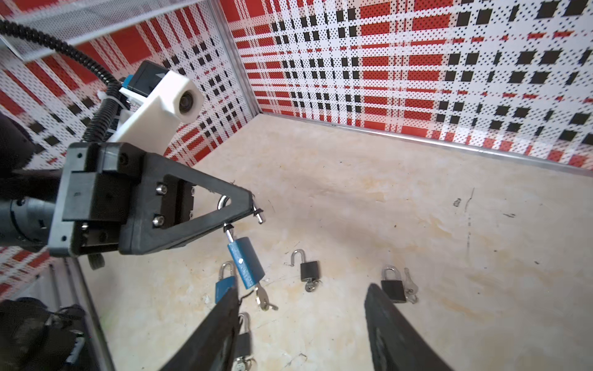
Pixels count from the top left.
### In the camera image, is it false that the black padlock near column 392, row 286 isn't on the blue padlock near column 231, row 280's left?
No.

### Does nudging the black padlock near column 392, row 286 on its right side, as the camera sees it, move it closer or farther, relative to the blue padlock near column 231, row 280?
Closer.

